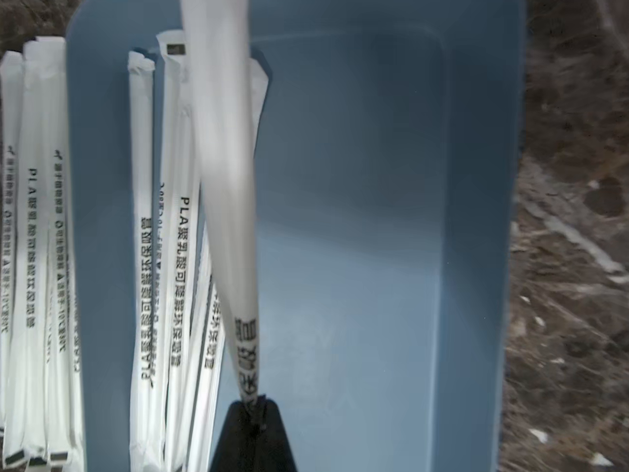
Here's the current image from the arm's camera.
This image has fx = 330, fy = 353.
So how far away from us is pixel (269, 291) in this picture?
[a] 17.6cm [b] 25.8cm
a
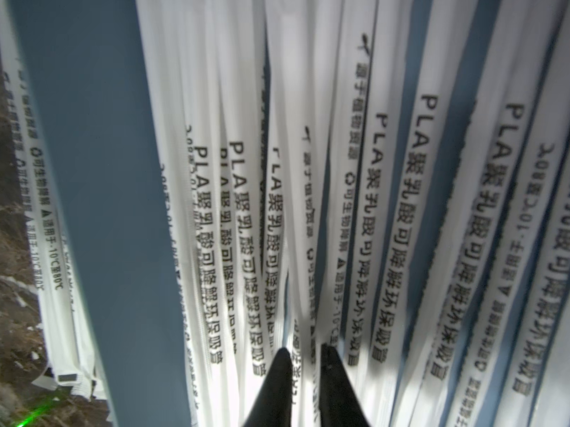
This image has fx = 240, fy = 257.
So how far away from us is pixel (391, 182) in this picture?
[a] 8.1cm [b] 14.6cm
a
